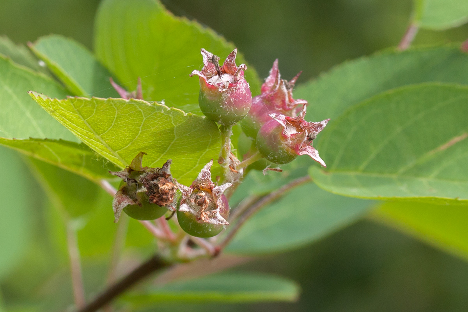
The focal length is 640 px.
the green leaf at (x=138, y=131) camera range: 8.4 centimeters
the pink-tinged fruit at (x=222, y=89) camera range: 8.2 centimeters
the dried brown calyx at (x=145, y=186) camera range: 8.3 centimeters
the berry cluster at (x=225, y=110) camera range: 8.2 centimeters
